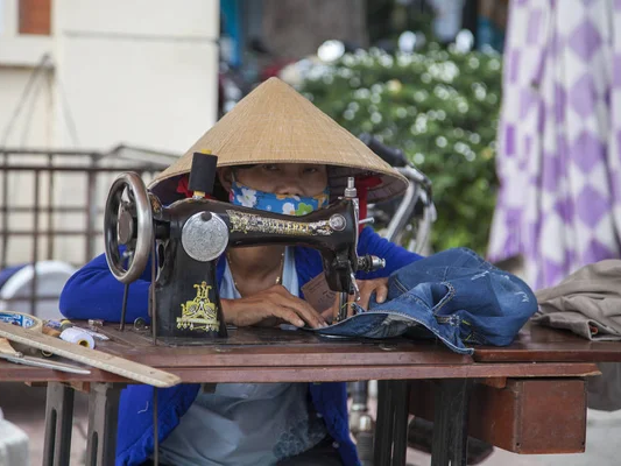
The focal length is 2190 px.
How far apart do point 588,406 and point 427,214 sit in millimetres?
1951

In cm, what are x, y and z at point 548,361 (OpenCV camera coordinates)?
(51, 28, 472)

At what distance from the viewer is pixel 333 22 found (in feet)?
66.6

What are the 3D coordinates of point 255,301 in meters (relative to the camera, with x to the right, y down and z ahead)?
(-0.12, 0.16, 4.99)

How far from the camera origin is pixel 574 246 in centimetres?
982

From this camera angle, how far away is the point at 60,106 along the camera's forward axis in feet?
40.5

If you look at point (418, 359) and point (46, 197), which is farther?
point (46, 197)

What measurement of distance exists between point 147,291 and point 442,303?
0.69 meters

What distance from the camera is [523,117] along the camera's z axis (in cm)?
1052

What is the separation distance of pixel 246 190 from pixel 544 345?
83cm

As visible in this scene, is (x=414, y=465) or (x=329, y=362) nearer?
(x=329, y=362)

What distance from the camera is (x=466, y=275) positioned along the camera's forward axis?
16.3 ft

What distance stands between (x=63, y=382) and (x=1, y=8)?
877cm

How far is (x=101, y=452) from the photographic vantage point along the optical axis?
4.04 metres

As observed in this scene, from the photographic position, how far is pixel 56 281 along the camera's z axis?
1050 centimetres

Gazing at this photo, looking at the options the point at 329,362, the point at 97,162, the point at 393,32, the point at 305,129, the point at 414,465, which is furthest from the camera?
the point at 393,32

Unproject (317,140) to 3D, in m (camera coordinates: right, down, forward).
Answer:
(0.02, -0.22, 5.15)

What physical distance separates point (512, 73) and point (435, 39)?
26.8 feet

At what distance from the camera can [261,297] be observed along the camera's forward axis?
4999 mm

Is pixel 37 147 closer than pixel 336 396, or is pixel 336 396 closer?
pixel 336 396

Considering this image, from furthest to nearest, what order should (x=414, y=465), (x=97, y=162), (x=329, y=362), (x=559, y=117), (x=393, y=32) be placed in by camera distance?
(x=393, y=32) → (x=97, y=162) → (x=559, y=117) → (x=414, y=465) → (x=329, y=362)

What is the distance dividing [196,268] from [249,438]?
67cm

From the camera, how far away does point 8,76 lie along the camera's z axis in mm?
12601
